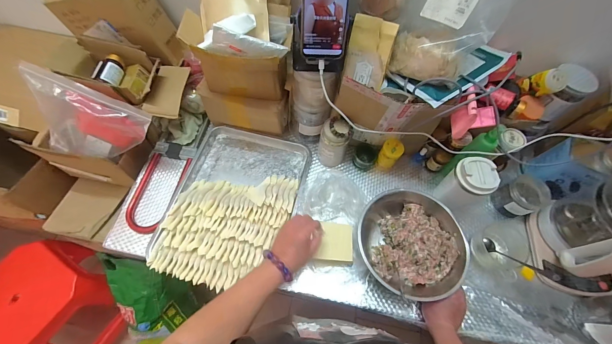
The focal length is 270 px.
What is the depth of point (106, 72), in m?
0.637
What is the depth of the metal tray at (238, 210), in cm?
66.5
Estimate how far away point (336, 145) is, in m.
0.658
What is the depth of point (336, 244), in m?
0.601
